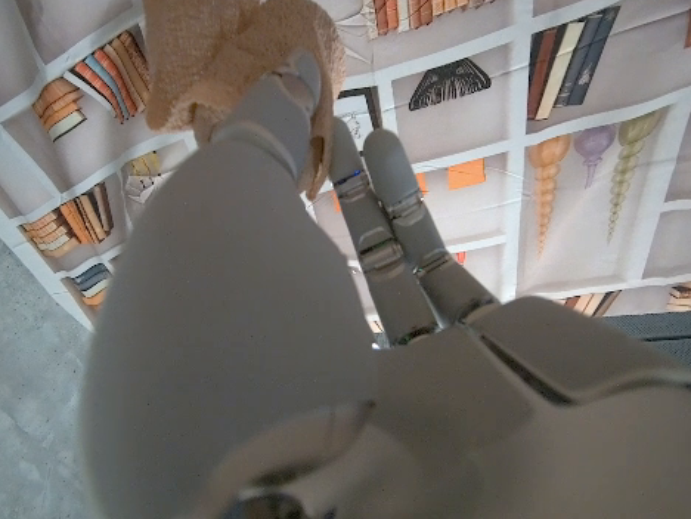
Question: What's the distance from my viewpoint to the surface at (625, 293)?
Answer: Roughly 27.1 in.

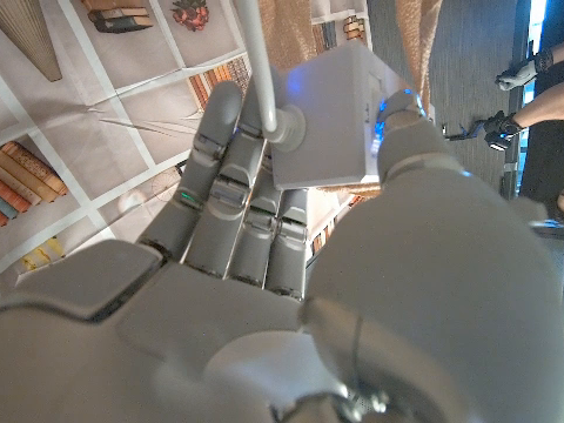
Question: What's the distance from my viewpoint to the strip located at (338, 112)?
Answer: Roughly 4.2 in.

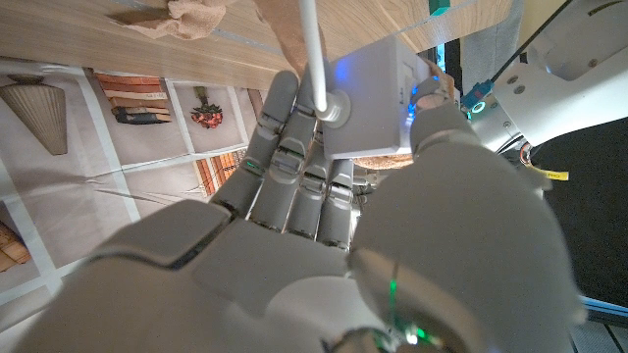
Question: What's the distance from my viewpoint to the white block located at (378, 93)?
Answer: Roughly 4.1 in.

